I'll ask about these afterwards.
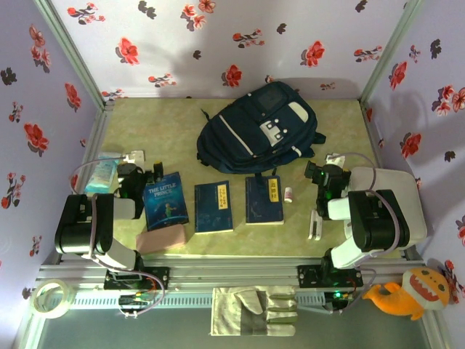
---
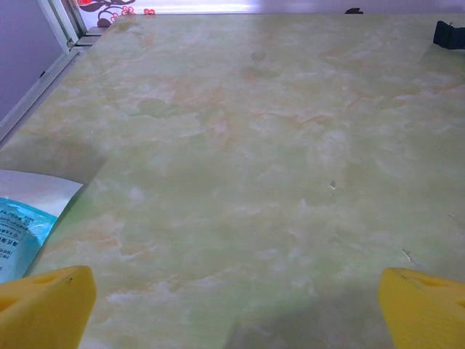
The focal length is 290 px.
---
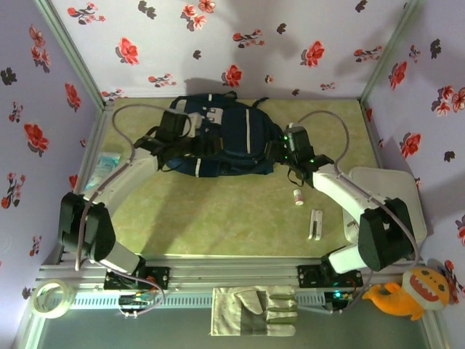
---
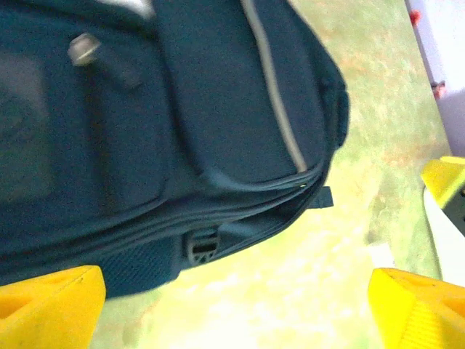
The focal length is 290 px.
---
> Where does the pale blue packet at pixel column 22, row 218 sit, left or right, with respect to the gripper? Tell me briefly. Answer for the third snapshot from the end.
Looks like left.
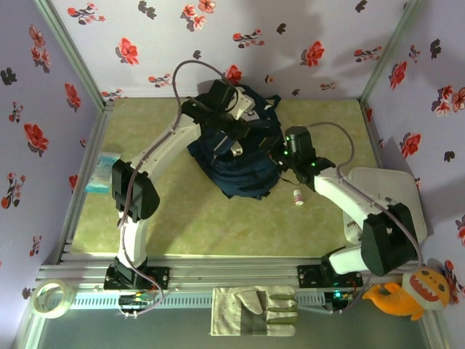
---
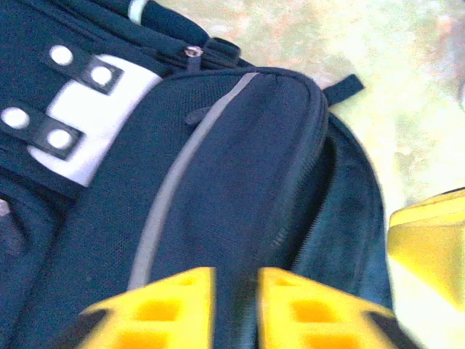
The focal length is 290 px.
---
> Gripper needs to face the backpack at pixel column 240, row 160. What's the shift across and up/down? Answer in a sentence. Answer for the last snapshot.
Adjust 0.1 centimeters right and 2.1 centimeters up.
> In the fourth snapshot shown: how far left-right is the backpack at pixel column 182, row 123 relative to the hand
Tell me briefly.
Estimate: 3.8 centimeters left.
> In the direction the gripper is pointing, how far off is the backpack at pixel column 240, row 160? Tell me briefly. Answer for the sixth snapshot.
Approx. 3.5 centimeters.
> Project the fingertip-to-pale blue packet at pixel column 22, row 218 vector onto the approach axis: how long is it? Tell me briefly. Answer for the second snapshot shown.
About 6.9 centimeters along the axis.
